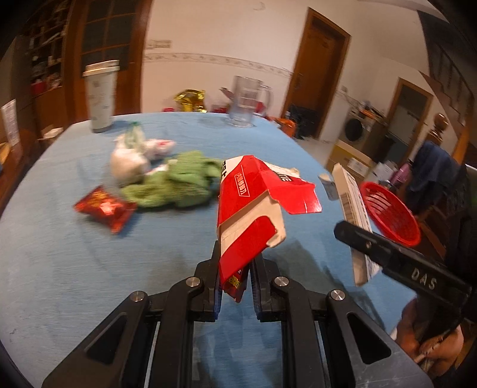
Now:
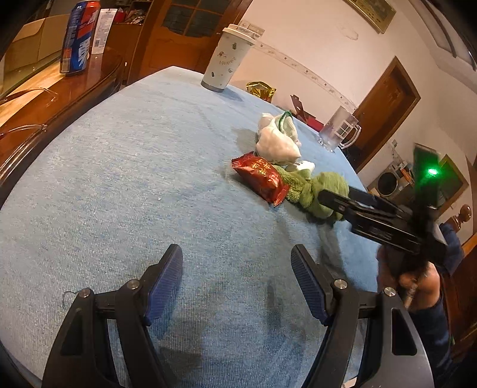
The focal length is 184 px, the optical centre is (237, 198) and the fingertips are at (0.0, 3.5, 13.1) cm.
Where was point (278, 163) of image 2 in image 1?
[128, 182]
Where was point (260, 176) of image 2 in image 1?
[96, 209]
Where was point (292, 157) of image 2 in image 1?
[135, 169]
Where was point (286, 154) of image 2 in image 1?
[125, 171]
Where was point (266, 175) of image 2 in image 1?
[99, 206]
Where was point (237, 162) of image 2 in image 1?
[79, 205]
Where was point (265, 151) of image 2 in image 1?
[115, 176]
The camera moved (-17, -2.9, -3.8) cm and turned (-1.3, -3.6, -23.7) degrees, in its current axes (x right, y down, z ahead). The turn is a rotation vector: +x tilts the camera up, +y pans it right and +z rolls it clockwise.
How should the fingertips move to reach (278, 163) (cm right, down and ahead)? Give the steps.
Same point in image 1: (128, 182)
Lens distortion: too large to triangulate
Depth by eye ≈ 26.2 cm
Right of the camera ≈ 6.0 cm
Down from the camera ≈ -5.2 cm
Offset = (right, down, depth) − fingertips = (6.0, -5.2, 26.2) − (0.0, 3.5, 13.1) = (6.0, -8.7, 13.1) cm
If I closed now, would that point be between the fingertips? no
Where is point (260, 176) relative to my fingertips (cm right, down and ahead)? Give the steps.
Same point in image 1: (96, 209)
Lens distortion: too large to triangulate
Depth by eye ≈ 21.1 cm
Right of the camera = (x − centre x) × depth ÷ focal length = (260 − 237) × 21.1 ÷ 184 = 2.6 cm
Down from the camera = (y − centre y) × depth ÷ focal length = (176 − 198) × 21.1 ÷ 184 = -2.5 cm
Offset = (right, down, depth) − fingertips = (2.6, -2.5, 21.1) − (0.0, 3.5, 13.1) = (2.6, -6.0, 8.0) cm
If I closed now, would that point be between the fingertips? no
